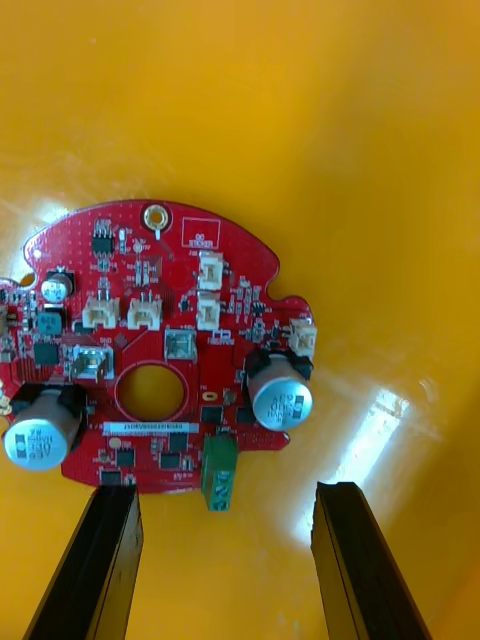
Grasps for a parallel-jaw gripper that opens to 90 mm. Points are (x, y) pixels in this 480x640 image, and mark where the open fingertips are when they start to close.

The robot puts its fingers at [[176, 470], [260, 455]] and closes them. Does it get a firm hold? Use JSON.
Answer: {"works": true}

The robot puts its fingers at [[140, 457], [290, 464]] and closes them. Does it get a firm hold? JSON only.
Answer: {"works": true}

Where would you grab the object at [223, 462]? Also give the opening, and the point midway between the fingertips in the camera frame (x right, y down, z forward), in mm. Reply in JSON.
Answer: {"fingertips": [[164, 467], [271, 464]], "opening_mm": 33, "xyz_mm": [-3, 48, 120]}

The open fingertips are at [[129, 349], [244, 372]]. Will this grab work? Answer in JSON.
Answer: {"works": false, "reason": "finger_hits_object"}

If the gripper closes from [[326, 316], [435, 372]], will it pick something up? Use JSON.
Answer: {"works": false, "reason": "misses"}

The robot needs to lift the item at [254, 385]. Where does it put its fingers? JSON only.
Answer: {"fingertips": [[168, 347], [370, 401]]}

